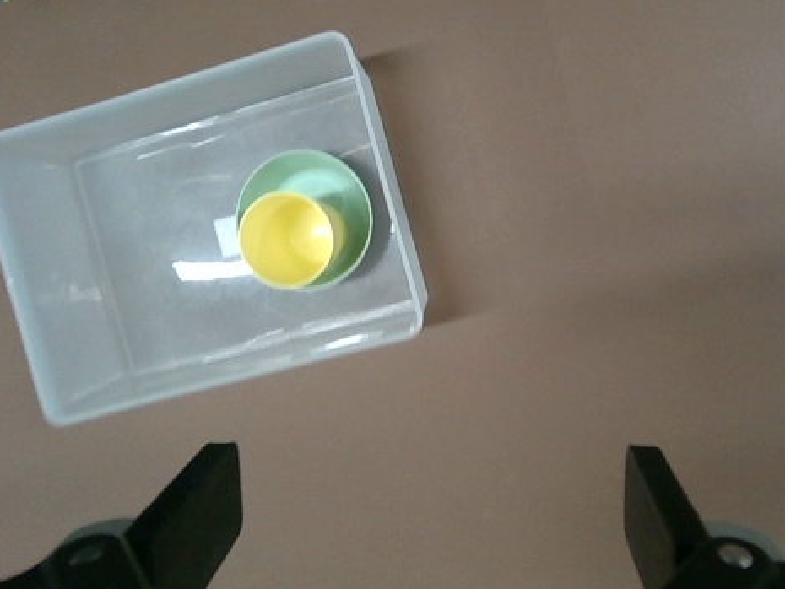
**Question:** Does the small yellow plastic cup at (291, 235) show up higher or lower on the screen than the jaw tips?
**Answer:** higher

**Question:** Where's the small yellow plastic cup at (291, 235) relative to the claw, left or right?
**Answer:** left

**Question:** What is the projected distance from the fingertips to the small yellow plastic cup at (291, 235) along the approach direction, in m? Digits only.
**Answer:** 0.384

